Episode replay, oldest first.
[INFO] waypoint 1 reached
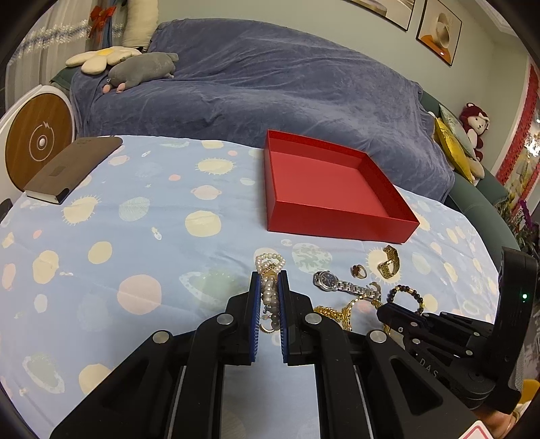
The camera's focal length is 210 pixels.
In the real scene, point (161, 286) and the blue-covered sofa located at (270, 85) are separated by 114.4 cm, point to point.
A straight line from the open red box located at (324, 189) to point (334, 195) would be 2.1 cm long.
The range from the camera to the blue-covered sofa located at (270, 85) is 95.4 cm.
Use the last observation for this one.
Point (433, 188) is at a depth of 92.8 cm.
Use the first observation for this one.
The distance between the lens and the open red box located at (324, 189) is 36.8 cm.
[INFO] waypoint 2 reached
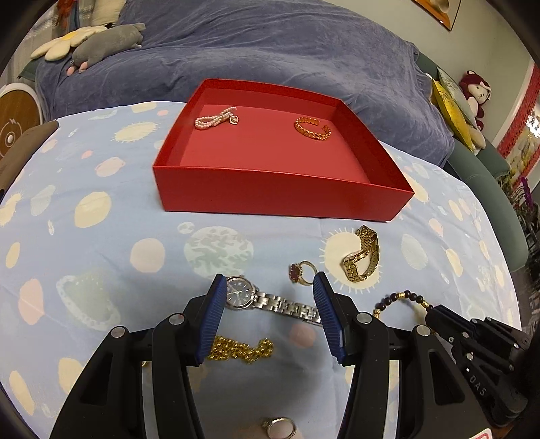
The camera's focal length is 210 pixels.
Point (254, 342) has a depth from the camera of 12.3 cm.
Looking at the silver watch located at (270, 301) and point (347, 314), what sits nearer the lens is point (347, 314).
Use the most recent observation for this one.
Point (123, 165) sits 18.5 cm from the camera.
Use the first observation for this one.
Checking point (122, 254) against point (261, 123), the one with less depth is point (122, 254).
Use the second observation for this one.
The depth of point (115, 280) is 12.0 cm.
